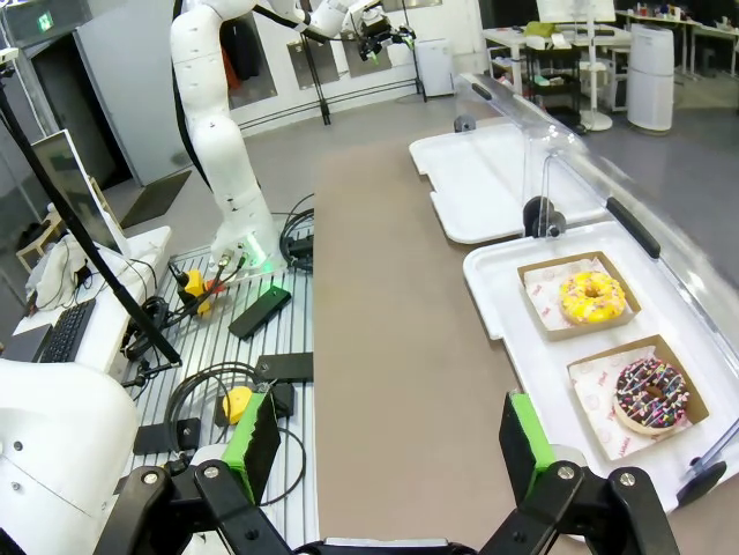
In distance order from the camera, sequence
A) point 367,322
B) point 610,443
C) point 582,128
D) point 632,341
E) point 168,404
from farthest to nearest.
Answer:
point 582,128 → point 168,404 → point 367,322 → point 632,341 → point 610,443

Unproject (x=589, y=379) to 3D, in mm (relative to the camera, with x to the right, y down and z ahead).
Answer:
(258, 110, 437)

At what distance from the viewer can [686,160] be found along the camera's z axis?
88.32 inches

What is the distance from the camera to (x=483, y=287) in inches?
23.06

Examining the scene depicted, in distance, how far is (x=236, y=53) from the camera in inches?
131.87

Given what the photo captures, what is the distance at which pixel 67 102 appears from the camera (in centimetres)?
313.7

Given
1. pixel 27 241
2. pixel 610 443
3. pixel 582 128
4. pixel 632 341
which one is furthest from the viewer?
pixel 582 128

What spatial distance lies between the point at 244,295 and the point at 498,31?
320.7 cm

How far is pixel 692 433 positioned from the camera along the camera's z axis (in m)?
0.343

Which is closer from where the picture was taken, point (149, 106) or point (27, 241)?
point (27, 241)

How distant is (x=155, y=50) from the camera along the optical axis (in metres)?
3.127

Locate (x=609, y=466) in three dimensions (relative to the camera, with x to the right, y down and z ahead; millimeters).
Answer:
(250, 189, 360)

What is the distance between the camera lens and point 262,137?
3.918m

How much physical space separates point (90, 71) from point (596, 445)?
4.685m

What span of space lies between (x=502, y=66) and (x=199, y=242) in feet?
8.729

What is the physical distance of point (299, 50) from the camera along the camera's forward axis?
135.97 inches

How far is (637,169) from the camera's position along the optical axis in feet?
7.403

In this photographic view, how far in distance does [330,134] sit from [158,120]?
1.826 metres

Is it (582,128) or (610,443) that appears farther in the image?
(582,128)

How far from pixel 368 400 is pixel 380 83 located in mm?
3858

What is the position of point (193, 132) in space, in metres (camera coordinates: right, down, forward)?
(-0.380, -0.330, 0.803)

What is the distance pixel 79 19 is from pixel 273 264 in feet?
12.953

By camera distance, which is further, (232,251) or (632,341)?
(232,251)
